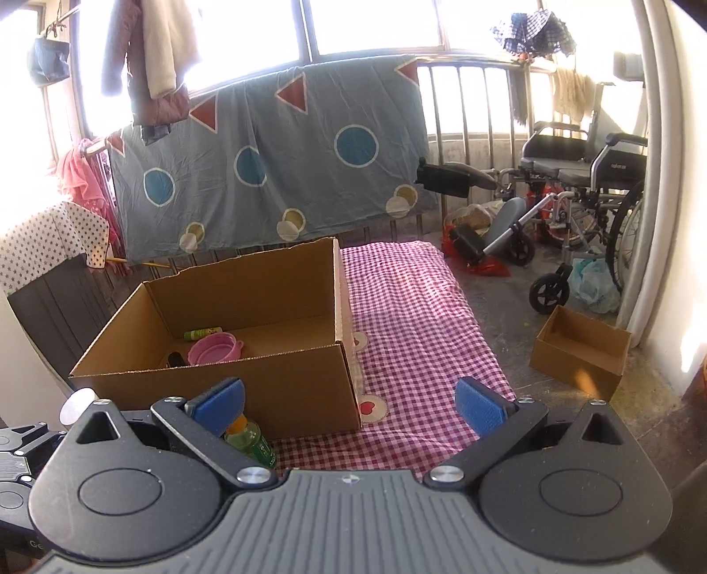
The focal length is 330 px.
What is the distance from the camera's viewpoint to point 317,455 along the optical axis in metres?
0.27

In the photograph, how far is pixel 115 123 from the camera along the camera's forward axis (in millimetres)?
1287

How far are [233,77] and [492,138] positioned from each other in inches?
52.93

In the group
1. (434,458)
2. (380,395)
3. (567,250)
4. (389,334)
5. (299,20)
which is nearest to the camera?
(434,458)

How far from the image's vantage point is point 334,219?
5.280 ft

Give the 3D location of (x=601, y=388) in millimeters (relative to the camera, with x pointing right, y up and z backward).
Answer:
(708, -244, -714)

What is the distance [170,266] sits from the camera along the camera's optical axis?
66.27 inches

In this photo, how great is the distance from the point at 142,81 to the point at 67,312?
0.90 meters

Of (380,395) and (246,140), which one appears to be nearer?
(380,395)

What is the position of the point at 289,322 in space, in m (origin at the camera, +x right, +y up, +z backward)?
(-0.086, -0.028, -0.454)

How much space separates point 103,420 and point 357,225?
162.5cm

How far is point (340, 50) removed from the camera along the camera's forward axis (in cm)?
130.7

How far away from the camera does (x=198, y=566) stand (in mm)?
32

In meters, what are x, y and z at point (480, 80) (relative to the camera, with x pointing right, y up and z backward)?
(0.633, 1.088, -1.258)

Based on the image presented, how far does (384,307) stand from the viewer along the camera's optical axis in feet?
1.47

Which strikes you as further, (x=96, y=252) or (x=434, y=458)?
(x=96, y=252)

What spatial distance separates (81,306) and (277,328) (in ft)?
3.73

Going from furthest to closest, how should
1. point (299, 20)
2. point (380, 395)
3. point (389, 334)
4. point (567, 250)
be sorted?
point (299, 20), point (567, 250), point (389, 334), point (380, 395)

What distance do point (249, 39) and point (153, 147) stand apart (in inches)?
29.50

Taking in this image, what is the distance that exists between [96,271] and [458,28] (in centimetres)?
203.3

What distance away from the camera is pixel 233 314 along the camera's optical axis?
44.6 cm

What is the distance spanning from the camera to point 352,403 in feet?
0.88

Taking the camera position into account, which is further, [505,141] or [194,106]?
[505,141]
